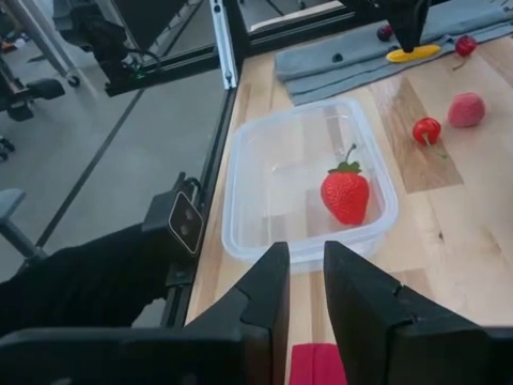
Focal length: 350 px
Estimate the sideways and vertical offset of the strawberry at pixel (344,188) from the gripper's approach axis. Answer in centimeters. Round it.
Shift 4 centimeters right and 3 centimeters down.
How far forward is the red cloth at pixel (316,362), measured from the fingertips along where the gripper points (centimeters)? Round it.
It's 6 centimeters.
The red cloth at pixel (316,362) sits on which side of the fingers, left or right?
Right, I think.
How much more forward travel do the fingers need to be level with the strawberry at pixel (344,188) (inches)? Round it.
Around 6 inches to go.
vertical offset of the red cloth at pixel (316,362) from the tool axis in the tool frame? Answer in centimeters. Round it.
You'd move 10 centimeters down.
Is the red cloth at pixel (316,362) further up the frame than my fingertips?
No.
